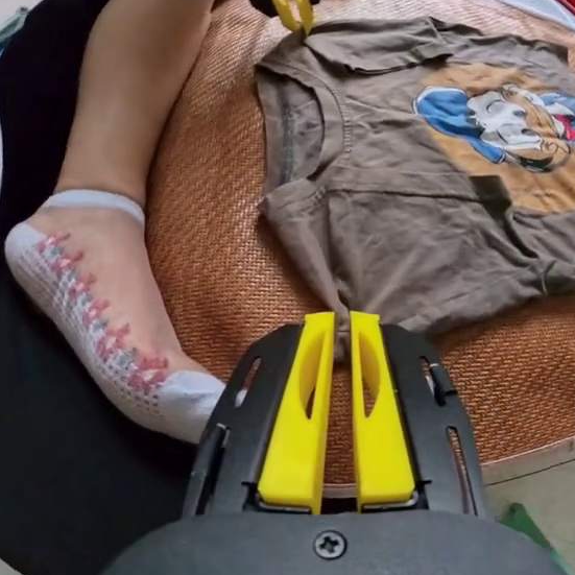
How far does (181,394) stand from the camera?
0.504 feet

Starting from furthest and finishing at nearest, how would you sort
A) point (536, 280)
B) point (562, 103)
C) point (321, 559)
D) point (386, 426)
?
point (562, 103) > point (536, 280) > point (386, 426) > point (321, 559)

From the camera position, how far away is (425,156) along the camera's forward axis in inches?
8.21

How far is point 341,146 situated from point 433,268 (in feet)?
0.399

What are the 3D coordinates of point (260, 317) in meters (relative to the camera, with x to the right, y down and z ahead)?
(-0.019, 0.020, 0.198)

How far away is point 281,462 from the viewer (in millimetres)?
63

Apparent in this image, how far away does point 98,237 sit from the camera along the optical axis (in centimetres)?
19.7

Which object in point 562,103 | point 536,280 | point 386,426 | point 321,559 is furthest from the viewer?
point 562,103

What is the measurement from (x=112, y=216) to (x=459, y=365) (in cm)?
28.1

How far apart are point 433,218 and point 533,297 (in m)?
0.097

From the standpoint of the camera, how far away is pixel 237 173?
0.778 feet

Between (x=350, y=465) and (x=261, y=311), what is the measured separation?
0.120m

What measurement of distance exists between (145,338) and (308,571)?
0.156 m

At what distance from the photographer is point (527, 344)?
0.163m

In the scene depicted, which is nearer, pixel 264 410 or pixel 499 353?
pixel 264 410

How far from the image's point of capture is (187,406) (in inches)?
6.13

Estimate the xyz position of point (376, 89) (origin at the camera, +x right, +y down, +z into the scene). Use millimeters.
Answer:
(74, -191, 238)

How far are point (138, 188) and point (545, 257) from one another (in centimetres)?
33.8

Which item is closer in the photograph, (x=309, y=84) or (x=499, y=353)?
(x=499, y=353)

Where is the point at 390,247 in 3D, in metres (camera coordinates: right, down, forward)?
(0.069, -0.028, 0.190)

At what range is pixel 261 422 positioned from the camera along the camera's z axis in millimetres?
73

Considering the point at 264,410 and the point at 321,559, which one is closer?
the point at 321,559

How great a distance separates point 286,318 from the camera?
0.643 ft
